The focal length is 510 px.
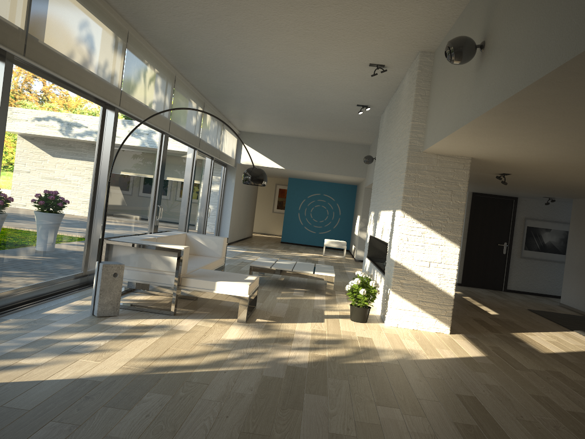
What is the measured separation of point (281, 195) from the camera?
2070cm

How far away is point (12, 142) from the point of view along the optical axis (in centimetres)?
423

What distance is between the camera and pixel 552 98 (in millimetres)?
2875

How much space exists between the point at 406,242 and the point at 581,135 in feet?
7.25

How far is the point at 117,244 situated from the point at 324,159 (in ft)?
29.4

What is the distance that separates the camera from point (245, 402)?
2966mm

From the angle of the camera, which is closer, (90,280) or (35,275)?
(35,275)

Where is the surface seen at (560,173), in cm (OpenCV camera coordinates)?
(316, -47, 598)

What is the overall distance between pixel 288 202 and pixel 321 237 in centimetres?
159

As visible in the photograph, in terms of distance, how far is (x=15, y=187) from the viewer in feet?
14.3

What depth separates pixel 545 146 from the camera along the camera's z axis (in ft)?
14.3

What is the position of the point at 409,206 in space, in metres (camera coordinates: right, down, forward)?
(1.29, -0.08, 5.58)

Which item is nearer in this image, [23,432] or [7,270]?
[23,432]

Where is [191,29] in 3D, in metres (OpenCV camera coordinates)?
(-1.16, -2.09, 5.77)

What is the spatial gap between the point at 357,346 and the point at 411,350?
509 mm

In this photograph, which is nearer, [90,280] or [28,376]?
[28,376]

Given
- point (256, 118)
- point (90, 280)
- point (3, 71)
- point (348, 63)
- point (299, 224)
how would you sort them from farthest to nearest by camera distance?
point (299, 224) > point (256, 118) > point (348, 63) > point (90, 280) > point (3, 71)

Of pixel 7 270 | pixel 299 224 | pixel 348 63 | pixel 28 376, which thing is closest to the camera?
pixel 28 376

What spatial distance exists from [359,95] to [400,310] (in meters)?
3.76

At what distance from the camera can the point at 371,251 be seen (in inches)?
346

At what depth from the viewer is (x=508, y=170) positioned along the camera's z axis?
248 inches

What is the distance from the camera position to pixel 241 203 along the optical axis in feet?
49.3

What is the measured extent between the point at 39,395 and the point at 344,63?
5033 mm
